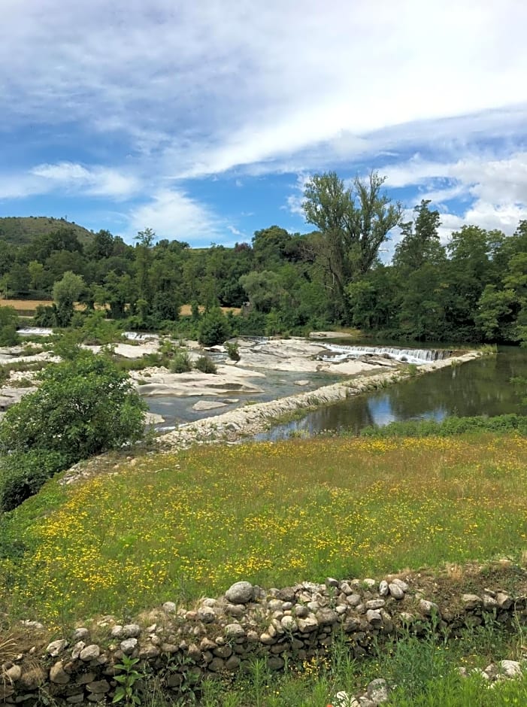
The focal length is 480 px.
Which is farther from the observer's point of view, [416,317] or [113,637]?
[416,317]

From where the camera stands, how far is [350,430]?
23.0 meters

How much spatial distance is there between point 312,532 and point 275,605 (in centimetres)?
247

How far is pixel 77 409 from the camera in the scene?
16031mm

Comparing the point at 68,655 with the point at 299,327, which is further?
the point at 299,327

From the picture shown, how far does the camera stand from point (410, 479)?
13.1 metres

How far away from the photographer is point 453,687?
5410 millimetres

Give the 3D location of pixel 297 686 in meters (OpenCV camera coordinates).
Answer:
(0.43, 4.19, 6.09)

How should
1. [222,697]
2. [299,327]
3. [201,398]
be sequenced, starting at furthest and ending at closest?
[299,327] → [201,398] → [222,697]

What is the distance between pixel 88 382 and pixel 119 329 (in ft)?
186

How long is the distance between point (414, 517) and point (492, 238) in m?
64.1

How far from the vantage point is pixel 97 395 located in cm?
1648

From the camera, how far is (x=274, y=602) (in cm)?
731

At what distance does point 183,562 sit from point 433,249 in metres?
72.2

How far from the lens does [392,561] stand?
8469mm

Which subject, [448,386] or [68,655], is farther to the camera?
[448,386]

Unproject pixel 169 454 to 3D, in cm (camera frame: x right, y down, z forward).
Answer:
(-317, 341, 1630)

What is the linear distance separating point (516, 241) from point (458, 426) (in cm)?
5207

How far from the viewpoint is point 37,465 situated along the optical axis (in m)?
14.1

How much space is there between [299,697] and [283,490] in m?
6.59

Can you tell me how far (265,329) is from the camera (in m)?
76.9

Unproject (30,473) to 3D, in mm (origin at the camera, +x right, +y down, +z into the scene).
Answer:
(-6553, 3372, 13570)

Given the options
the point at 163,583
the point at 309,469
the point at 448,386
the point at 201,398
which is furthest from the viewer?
the point at 448,386
